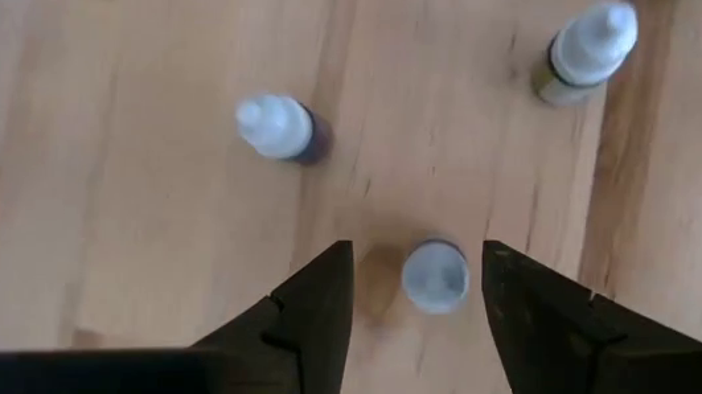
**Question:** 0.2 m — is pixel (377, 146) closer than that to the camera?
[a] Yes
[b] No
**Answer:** a

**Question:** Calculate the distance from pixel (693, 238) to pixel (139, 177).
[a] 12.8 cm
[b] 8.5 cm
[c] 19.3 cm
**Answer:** c

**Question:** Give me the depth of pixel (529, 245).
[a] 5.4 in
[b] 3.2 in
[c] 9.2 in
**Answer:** a

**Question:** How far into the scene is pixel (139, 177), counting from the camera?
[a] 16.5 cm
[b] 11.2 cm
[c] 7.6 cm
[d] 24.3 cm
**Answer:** a

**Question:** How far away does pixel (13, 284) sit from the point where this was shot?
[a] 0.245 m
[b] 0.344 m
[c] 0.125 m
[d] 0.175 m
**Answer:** d

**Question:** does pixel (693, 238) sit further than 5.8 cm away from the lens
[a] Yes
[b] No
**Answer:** a

